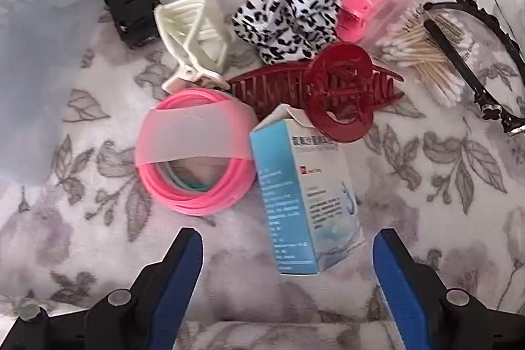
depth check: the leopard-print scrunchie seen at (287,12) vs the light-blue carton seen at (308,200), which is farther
Seen from the camera, of the leopard-print scrunchie seen at (287,12) and the light-blue carton seen at (308,200) the further one is the leopard-print scrunchie.
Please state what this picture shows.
The picture shows a gripper positioned before a collection of hair accessories, cotton swabs and a small carton on a floral-patterned fabric.
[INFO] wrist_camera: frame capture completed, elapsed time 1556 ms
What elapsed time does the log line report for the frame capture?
1556 ms
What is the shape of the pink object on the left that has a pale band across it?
It is round, like a ring.
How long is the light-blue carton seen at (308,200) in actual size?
Tip to tip, the light-blue carton seen at (308,200) measures about 0.071 m.
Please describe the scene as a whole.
Several small personal items, including hair clips, a spotted scrunchie, cotton swabs and a blue and white box, are gathered on a pale fabric with a leaf and flower pattern. Two dark gripper fingers with blue inner surfaces extend into view from the bottom of the image.
